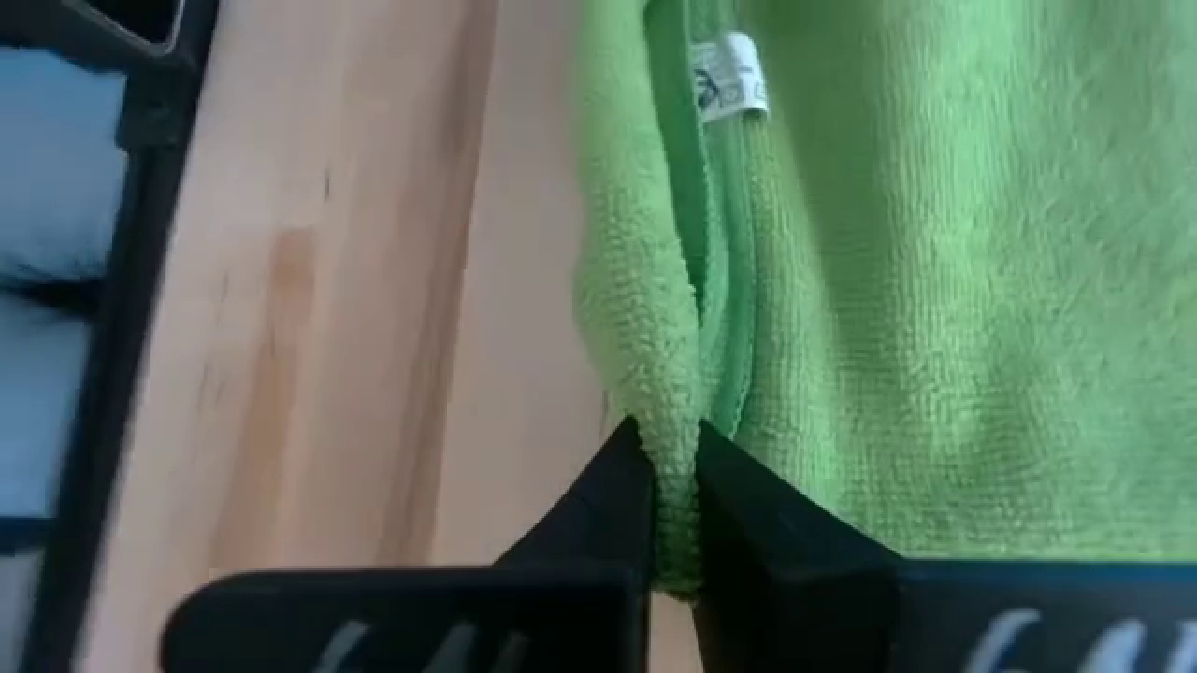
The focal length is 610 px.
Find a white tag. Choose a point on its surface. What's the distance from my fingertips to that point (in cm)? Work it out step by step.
Where the fingertips would meet: pixel (662, 441), depth: about 10.9 cm
White tag: pixel (726, 75), depth: about 13.6 cm
Ahead = object depth - fingertip depth = 13.6 - 10.9 = 2.7 cm
Right of the fingertips: about 1.7 cm
Down from the fingertips: about -7.7 cm
Total distance = sqrt(ahead^2 + right^2 + down^2) = sqrt(2.7^2 + 1.7^2 + (-7.7)^2) = 8.3 cm
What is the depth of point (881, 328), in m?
0.12
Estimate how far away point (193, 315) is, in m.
0.17
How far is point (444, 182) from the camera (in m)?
0.16
